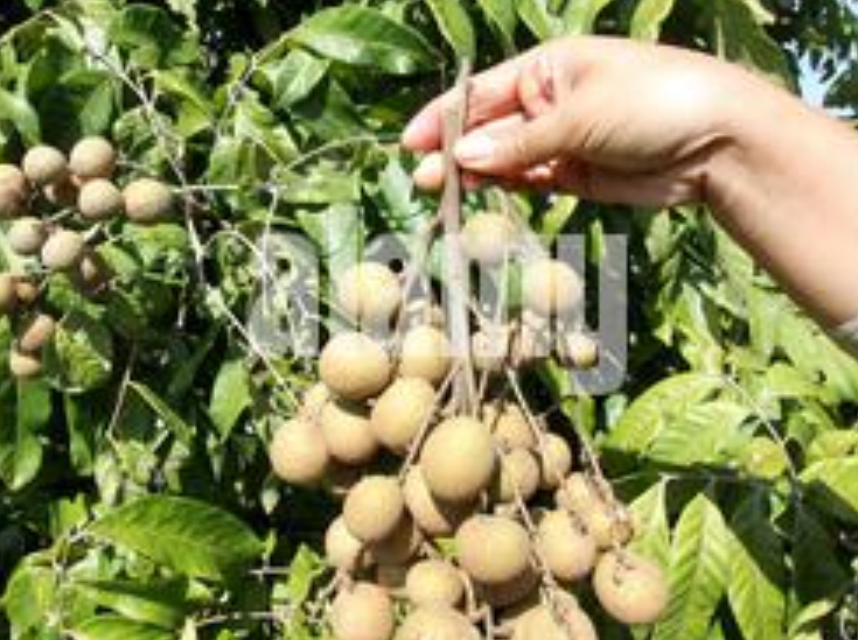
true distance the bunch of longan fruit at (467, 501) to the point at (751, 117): 167 mm
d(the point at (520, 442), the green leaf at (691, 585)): 106 mm
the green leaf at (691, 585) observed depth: 669 mm
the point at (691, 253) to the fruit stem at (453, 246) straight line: 386 mm
